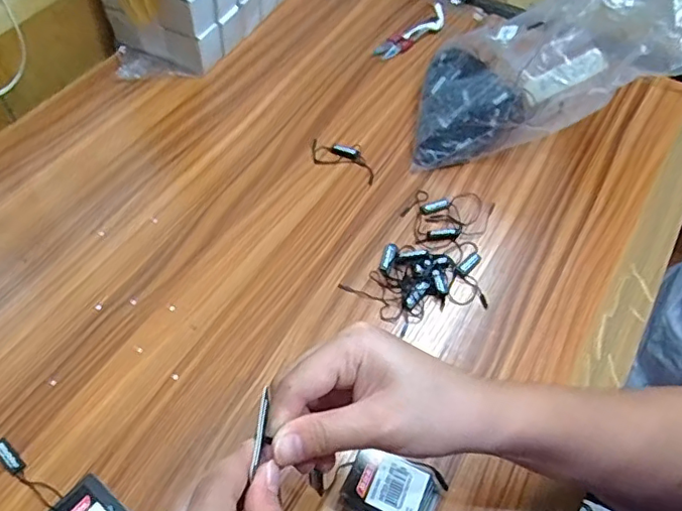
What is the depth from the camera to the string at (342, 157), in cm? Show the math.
Edges: (310, 149), (374, 174)
True size across the view: about 6.7 cm
Size in pixels = sqrt((374 - 310)^2 + (174 - 149)^2) = 69 px
Focal length: about 560 px
Depth = focal length * true size / size in pixels = 560 * 6.7 / 69 = 54.4 cm
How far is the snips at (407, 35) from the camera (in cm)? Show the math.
Edges: (374, 56), (442, 3)
True size across the view: about 10.3 cm
Size in pixels = sqrt((442 - 374)^2 + (56 - 3)^2) = 86 px
Depth = focal length * true size / size in pixels = 560 * 10.3 / 86 = 67.1 cm
